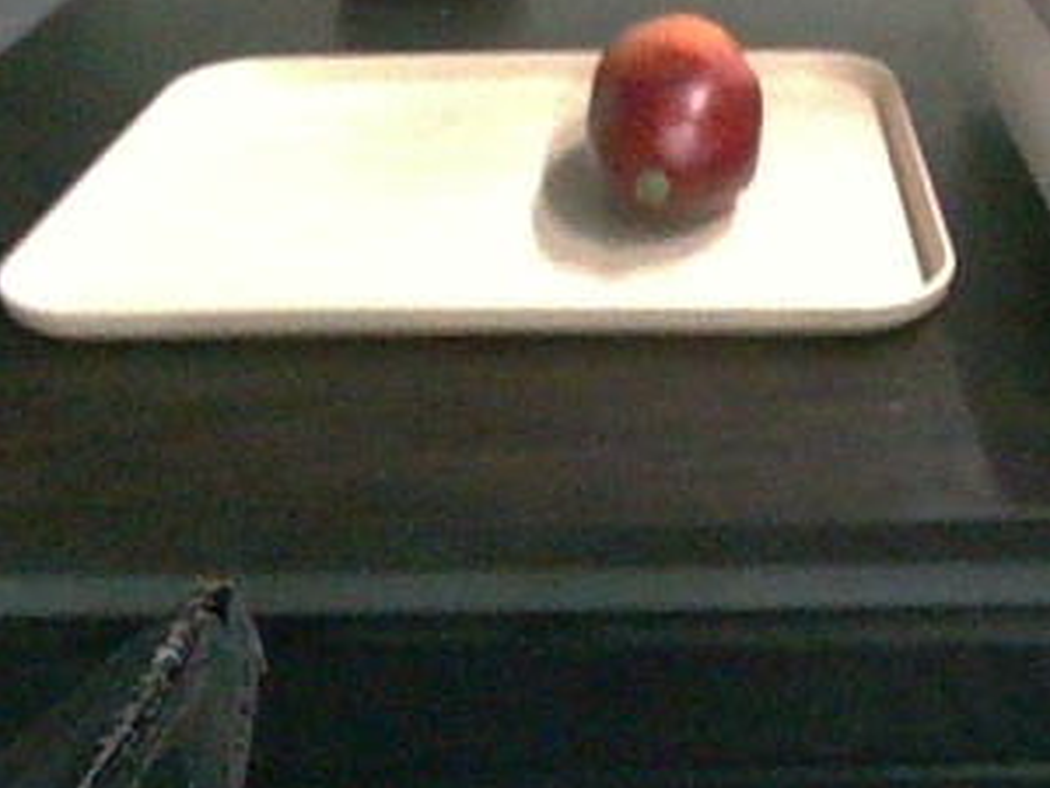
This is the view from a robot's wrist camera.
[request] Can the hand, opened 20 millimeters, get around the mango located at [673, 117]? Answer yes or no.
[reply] no
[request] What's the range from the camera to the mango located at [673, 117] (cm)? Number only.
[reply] 46.3
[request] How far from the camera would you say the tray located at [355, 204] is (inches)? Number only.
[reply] 20.2
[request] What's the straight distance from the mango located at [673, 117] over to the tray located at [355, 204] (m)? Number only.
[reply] 0.130
